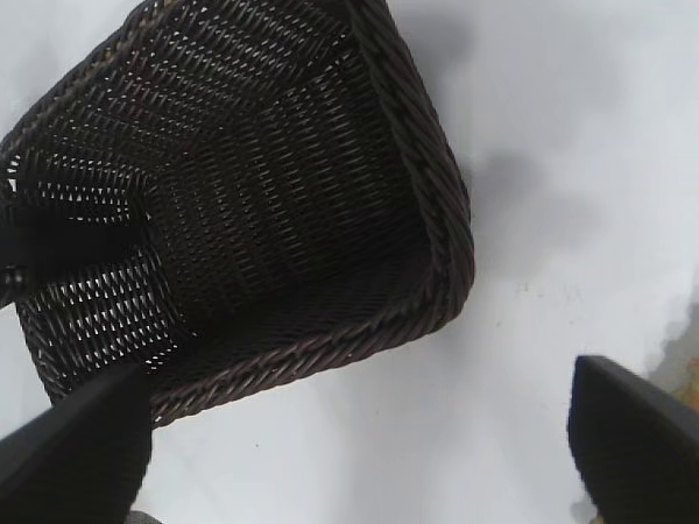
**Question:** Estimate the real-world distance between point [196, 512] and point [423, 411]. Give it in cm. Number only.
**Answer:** 18.9

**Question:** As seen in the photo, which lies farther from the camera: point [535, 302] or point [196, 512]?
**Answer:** point [196, 512]

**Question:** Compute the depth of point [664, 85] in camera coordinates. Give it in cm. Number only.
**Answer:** 28.5

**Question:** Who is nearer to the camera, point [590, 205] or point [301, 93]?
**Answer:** point [590, 205]

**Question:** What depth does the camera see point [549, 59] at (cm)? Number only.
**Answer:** 31.1

